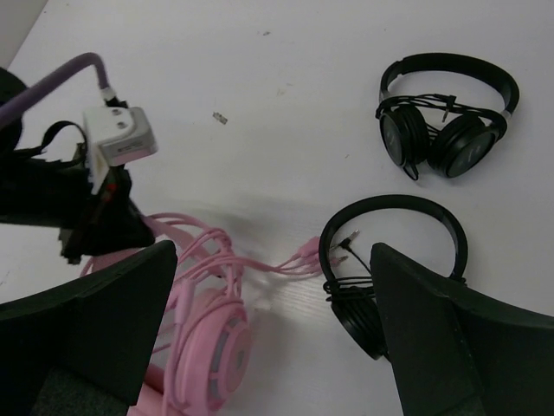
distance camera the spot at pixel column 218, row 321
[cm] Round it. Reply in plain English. In this image, the depth of the spot at pixel column 218, row 321 is roughly 29 centimeters.
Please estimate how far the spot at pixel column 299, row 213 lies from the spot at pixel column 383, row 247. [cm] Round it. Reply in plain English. The real-world distance between the spot at pixel column 299, row 213 and the spot at pixel column 383, row 247 is approximately 29 centimeters.
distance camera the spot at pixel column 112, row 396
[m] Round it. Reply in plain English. The estimated depth of the spot at pixel column 112, row 396 from the camera is 0.10 meters.
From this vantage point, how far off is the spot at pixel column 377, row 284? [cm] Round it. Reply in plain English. The camera sees the spot at pixel column 377, row 284 at a depth of 14 centimeters.
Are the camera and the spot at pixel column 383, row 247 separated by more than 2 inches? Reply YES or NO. YES
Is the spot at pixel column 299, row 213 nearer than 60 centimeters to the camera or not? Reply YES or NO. YES
